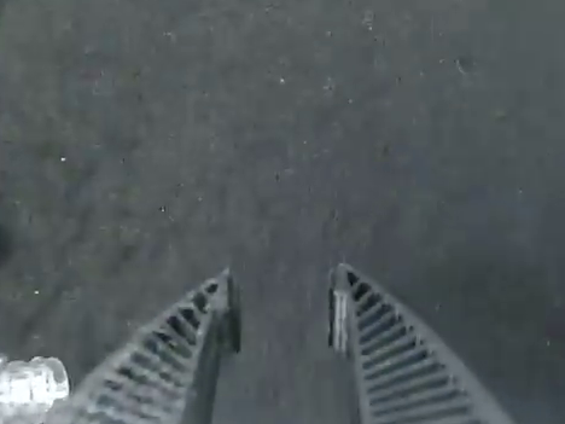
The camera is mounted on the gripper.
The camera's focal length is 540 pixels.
the surface at (487, 280) distance from lens (millimetres): 190
proximity winner the surface at (93, 94) vs the surface at (518, 324): surface at (518, 324)
line length the surface at (93, 94) to the surface at (420, 401) (millimetres): 192
3D dist the surface at (475, 341) to the surface at (475, 0) (millimetres): 147
